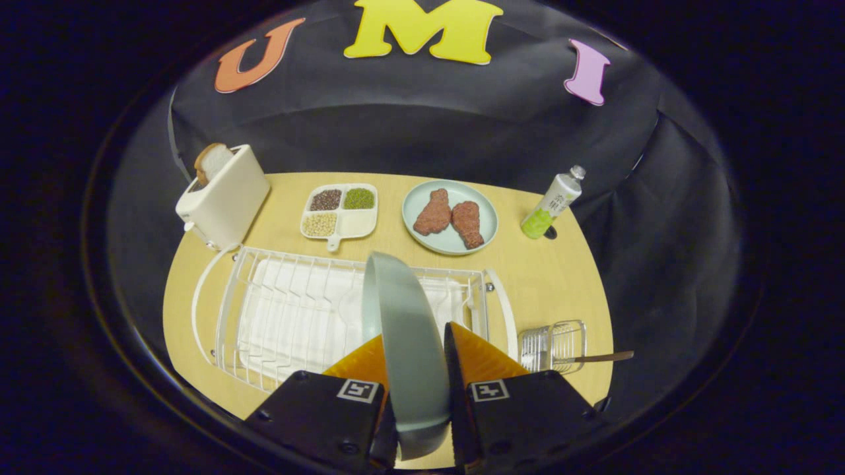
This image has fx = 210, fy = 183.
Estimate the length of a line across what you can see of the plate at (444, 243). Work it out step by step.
Real size ≈ 21.4 cm
Opposite edges: (403, 217), (497, 217)
Size in the image = 497 − 403 = 94 px
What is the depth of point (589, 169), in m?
0.586
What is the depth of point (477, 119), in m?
0.475
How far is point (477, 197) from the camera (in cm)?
50.9
